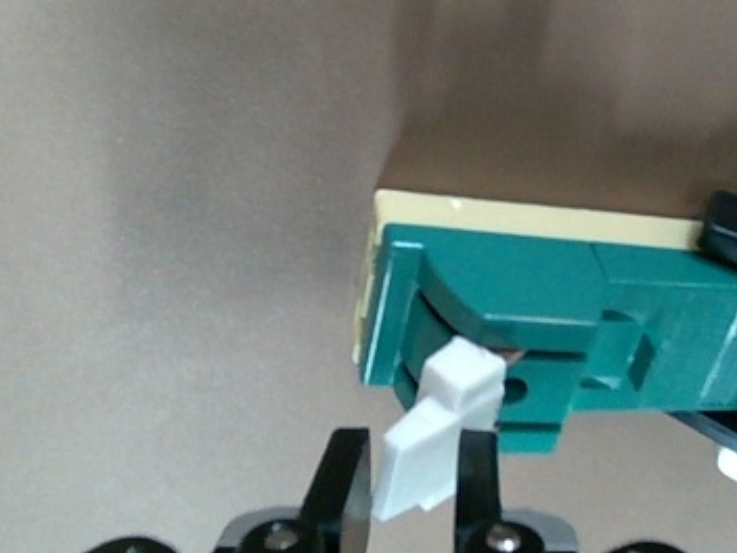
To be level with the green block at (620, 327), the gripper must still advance 1.7 centimetres.
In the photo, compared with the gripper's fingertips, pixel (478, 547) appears lower.
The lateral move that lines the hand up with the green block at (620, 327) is 4.3 centimetres to the right.
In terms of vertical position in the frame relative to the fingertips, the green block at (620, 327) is further up.
